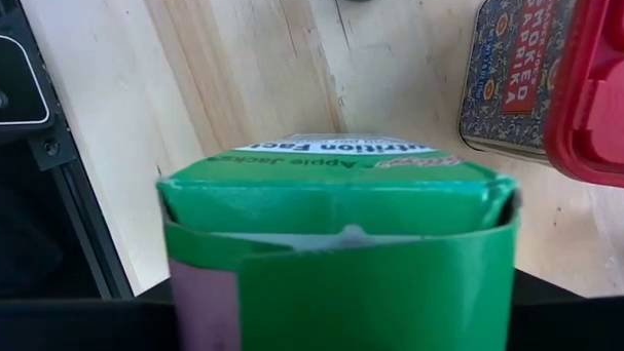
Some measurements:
- more distant of the surface at (414, 22) / the surface at (106, 138): The surface at (106, 138).
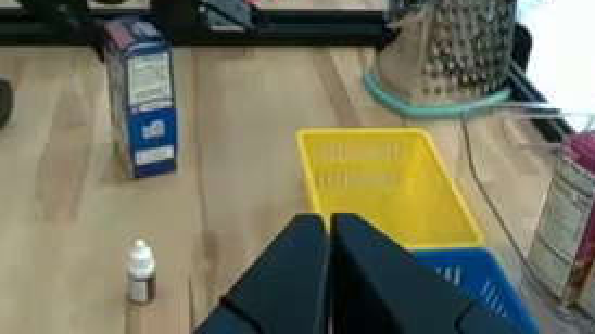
- more distant of the surface at (224, 257) / the surface at (533, 83): The surface at (533, 83).
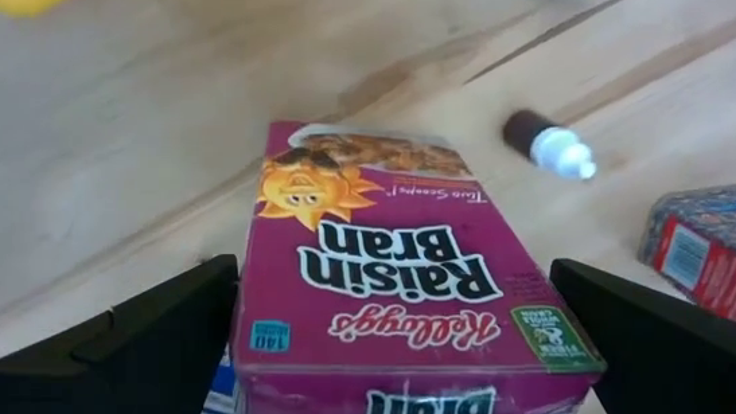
- more distant of the surface at (298, 135) / the pink carton at (396, 305): The surface at (298, 135).
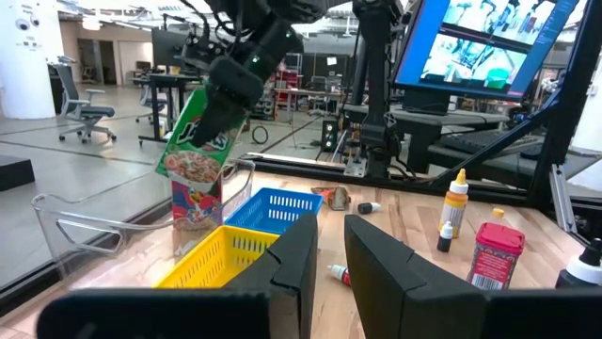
- more distant of the surface at (447, 247) / the green carton at (199, 144): The surface at (447, 247).
